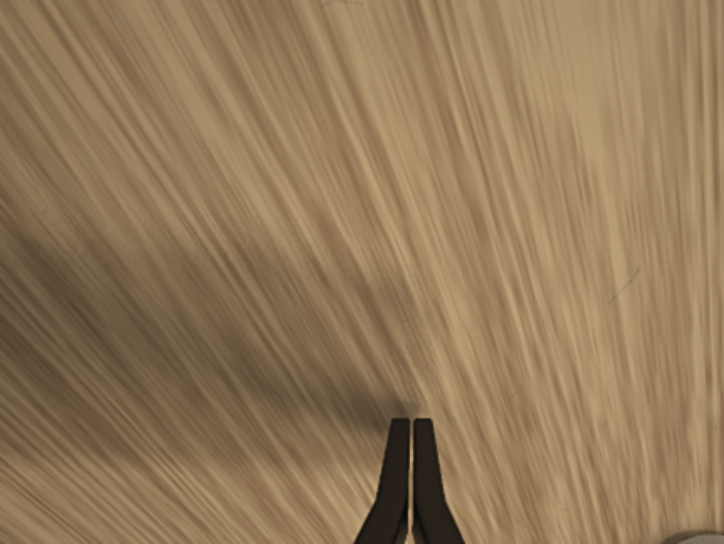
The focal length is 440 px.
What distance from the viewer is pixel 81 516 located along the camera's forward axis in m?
0.145

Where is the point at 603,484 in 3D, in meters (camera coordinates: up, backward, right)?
(-0.062, -0.114, 0.071)

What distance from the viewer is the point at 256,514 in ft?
0.447

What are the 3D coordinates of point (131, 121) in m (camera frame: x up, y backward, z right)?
(0.027, -0.089, -0.041)

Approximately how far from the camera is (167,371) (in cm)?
11.5

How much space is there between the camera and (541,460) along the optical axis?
0.113 meters

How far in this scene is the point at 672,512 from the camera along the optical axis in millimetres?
116

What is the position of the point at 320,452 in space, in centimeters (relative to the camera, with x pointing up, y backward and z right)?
(-5.1, -12.1, -1.1)

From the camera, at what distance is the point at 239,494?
0.435ft

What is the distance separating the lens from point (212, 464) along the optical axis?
0.128 metres

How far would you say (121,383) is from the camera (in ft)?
0.388

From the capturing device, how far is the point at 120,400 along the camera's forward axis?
12.1cm
